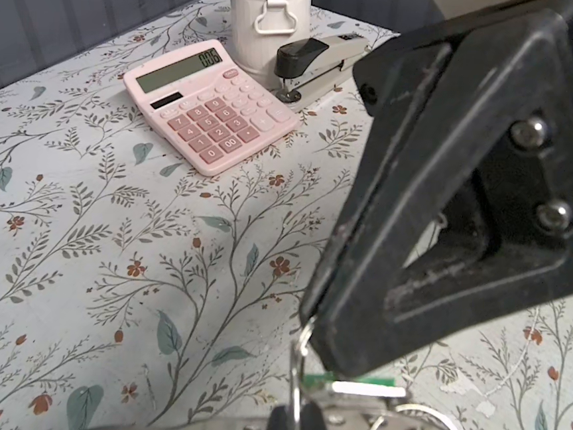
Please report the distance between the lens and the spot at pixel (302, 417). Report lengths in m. 0.091 m.
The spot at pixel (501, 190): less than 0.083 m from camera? Nope.
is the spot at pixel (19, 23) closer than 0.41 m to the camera Nope.
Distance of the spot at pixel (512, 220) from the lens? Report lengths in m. 0.116 m.
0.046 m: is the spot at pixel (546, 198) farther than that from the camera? Yep.
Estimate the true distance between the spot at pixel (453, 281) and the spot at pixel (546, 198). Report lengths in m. 0.029 m.
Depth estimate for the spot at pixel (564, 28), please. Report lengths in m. 0.093 m.
